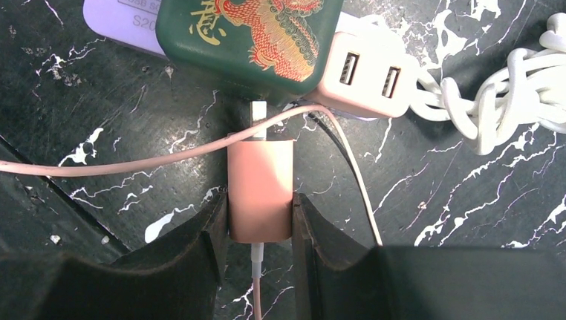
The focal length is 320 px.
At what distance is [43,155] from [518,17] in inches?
12.08

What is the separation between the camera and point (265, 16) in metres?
0.102

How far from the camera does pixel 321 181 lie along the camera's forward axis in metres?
0.212

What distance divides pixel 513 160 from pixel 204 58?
22.9 cm

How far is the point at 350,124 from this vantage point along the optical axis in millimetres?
207

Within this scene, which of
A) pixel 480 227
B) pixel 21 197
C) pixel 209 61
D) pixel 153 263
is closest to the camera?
pixel 153 263

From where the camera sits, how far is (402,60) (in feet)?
0.417

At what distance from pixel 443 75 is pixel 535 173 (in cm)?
10.3

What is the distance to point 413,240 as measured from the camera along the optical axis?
22.9 centimetres

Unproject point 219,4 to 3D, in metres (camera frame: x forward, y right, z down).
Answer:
(0.099, -0.020, -0.048)

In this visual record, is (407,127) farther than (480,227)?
No

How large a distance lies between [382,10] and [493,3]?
0.074 metres

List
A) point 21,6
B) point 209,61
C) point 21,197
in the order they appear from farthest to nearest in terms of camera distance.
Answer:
point 21,197
point 21,6
point 209,61

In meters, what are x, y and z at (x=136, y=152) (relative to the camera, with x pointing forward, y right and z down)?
(0.193, -0.089, -0.004)

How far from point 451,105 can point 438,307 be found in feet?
0.561

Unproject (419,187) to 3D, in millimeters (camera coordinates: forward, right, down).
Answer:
(222, 94, 19)

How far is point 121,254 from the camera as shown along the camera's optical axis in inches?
8.11

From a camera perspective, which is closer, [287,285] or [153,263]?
[153,263]

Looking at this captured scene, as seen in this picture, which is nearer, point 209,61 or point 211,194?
point 209,61

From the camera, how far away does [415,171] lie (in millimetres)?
219

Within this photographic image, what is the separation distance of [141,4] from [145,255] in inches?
4.96

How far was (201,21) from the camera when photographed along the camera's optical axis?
0.323 feet

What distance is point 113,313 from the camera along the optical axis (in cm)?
5.0
